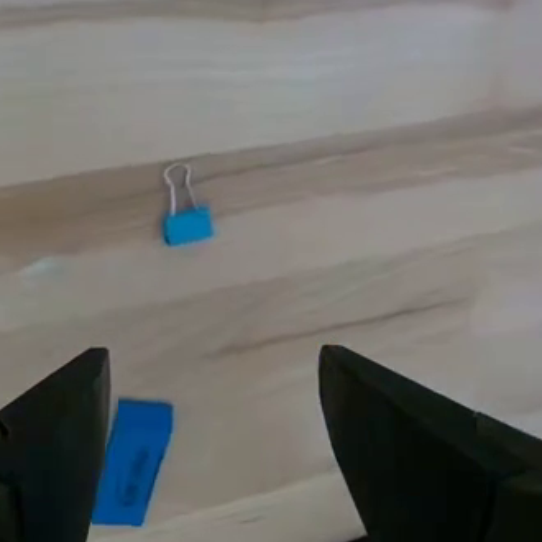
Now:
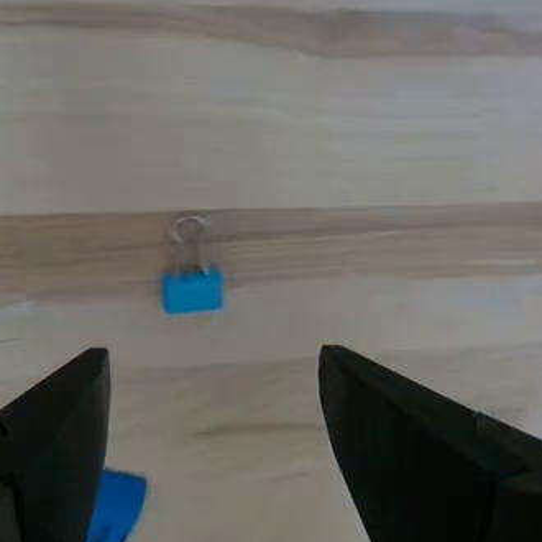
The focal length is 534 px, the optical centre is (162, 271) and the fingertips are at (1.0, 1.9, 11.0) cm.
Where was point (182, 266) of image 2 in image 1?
[176, 205]
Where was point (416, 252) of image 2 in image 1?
[359, 172]
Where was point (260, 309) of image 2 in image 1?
[246, 234]
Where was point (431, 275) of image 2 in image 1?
[374, 190]
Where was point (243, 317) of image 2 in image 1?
[233, 244]
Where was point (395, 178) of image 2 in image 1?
[332, 113]
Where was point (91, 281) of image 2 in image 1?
[103, 229]
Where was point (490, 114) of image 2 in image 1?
[394, 53]
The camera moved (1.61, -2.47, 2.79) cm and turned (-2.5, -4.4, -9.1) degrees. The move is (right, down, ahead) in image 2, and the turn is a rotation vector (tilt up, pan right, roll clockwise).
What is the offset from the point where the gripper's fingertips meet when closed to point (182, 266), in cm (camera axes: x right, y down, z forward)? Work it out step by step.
Match in image 1: (176, 205)
Lens distortion: small
With the camera's turn undone = (176, 205) rotated by (2.5, 4.4, 9.1) degrees = (230, 187)
Disparity in y = 187 - 266 = -79 px
Pixels from centre = 187 - 271 = -84 px
Depth = (focal length * move down - pixels from centre * move ahead) / disparity = (534 * (-2.47) - (-84) * 2.79) / (-79) = (-1318.98 - (-234.36)) / (-79) = -1084.62 / (-79) = 13.7 cm
Right of the camera = (x - centre x) * depth / focal length = (182 - 162) * 13.7 / 534 = 0.5 cm
Down from the camera = (y - centre y) * depth / focal length = (266 - 271) * 13.7 / 534 = -0.1 cm
From the fingertips = (right, down, depth) - fingertips = (0.5, -0.1, 13.7) - (1.0, 1.9, 11.0) = (-0.5, -2.0, 2.7) cm
Would closing now pinch that exact spot? no
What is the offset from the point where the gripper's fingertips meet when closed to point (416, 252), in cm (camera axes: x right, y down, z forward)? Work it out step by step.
Match in image 1: (359, 172)
Lens distortion: small
With the camera's turn undone = (359, 172) rotated by (2.5, 4.4, 9.1) degrees = (425, 181)
Disparity in y = 181 - 252 = -71 px
Pixels from centre = 181 - 271 = -90 px
Depth = (focal length * move down - pixels from centre * move ahead) / disparity = (534 * (-2.47) - (-90) * 2.79) / (-71) = (-1318.98 - (-251.1)) / (-71) = -1067.88 / (-71) = 15.0 cm
Right of the camera = (x - centre x) * depth / focal length = (416 - 162) * 15.0 / 534 = 7.1 cm
Down from the camera = (y - centre y) * depth / focal length = (252 - 271) * 15.0 / 534 = -0.5 cm
From the fingertips = (right, down, depth) - fingertips = (7.1, -0.5, 15.0) - (1.0, 1.9, 11.0) = (6.1, -2.4, 4.0) cm
Would closing now pinch that exact spot? no
